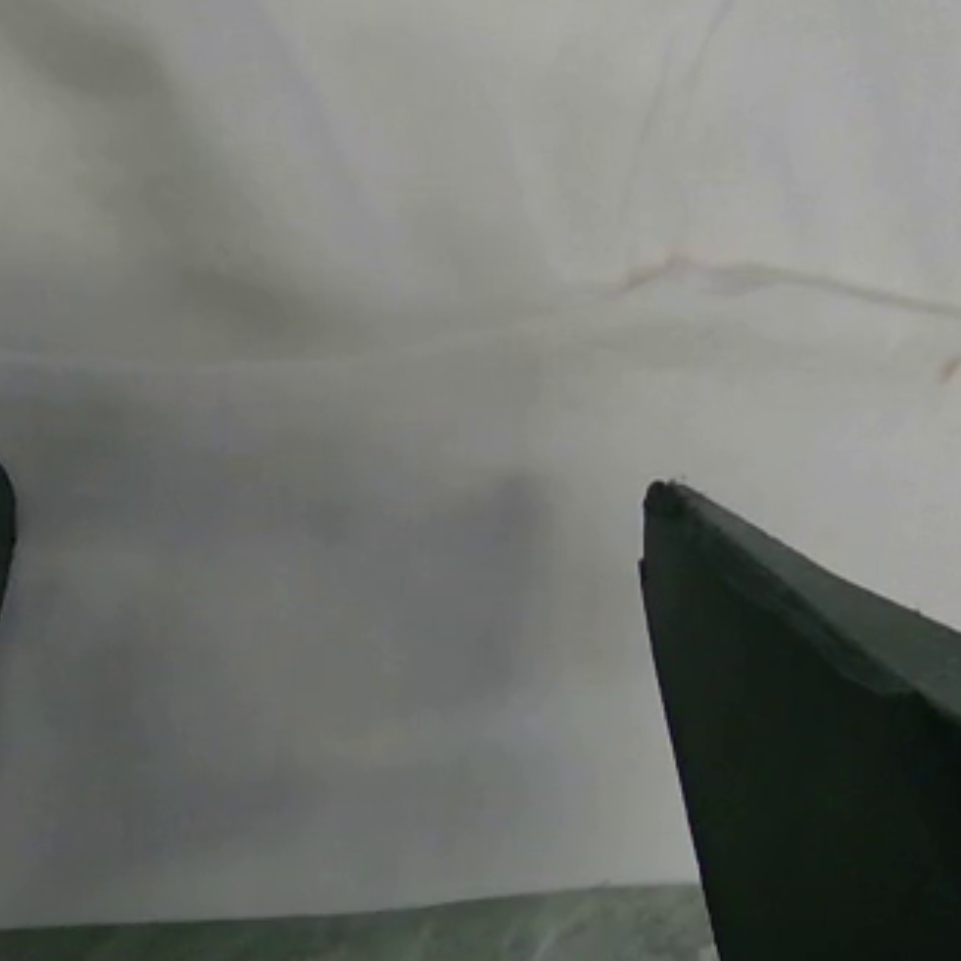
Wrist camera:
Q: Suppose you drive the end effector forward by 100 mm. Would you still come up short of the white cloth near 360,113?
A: no
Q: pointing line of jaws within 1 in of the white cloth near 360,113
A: yes
